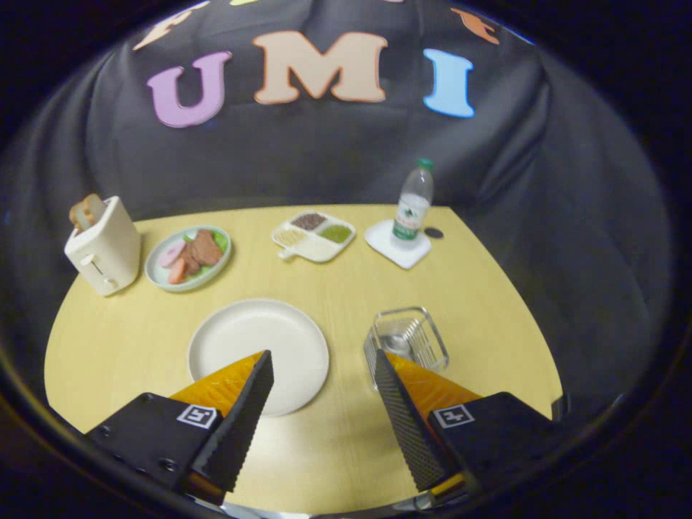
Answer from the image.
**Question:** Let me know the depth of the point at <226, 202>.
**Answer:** approx. 666 mm

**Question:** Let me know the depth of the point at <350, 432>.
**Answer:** approx. 215 mm

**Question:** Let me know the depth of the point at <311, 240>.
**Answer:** approx. 509 mm

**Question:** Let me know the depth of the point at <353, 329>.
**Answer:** approx. 351 mm

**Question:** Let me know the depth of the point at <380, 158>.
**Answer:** approx. 630 mm

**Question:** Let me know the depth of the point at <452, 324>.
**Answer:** approx. 370 mm

